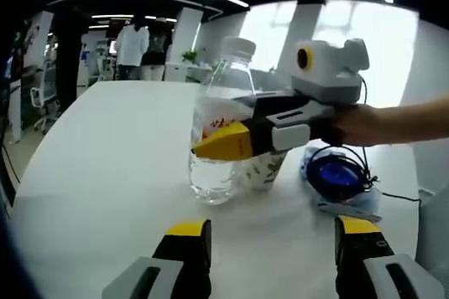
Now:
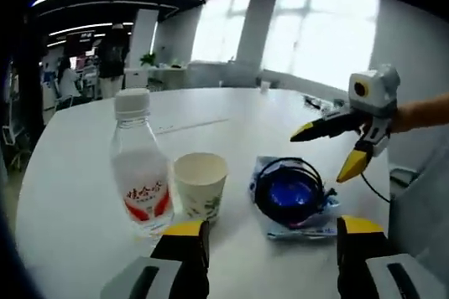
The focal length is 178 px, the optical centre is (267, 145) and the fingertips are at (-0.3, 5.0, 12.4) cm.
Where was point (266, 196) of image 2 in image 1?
[316, 175]
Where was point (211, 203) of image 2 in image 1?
[273, 165]
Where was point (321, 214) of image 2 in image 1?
[365, 196]
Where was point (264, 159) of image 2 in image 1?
[312, 148]
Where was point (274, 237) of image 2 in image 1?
[324, 207]
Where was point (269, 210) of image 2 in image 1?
[318, 185]
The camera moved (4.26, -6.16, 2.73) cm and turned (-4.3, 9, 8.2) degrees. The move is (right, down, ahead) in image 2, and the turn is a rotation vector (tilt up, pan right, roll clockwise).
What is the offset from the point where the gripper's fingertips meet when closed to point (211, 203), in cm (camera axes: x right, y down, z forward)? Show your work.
Same point in image 1: (273, 165)
Lens distortion: too large to triangulate
Depth by eye: about 19.6 cm
Right of the camera: about -6.7 cm
Down from the camera: about 7.0 cm
Offset = (right, down, depth) - fingertips = (-6.7, 7.0, 19.6) - (-0.3, 5.0, 12.4) = (-6.4, 2.0, 7.2) cm
Between the fingers? no
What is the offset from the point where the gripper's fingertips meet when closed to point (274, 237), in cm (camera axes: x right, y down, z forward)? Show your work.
Same point in image 1: (324, 207)
Lens distortion: too large to triangulate
Depth by eye: about 19.8 cm
Right of the camera: about 0.9 cm
Down from the camera: about 11.4 cm
Offset = (right, down, depth) - fingertips = (0.9, 11.4, 19.8) - (-0.3, 5.0, 12.4) = (1.2, 6.4, 7.4) cm
Between the fingers? no
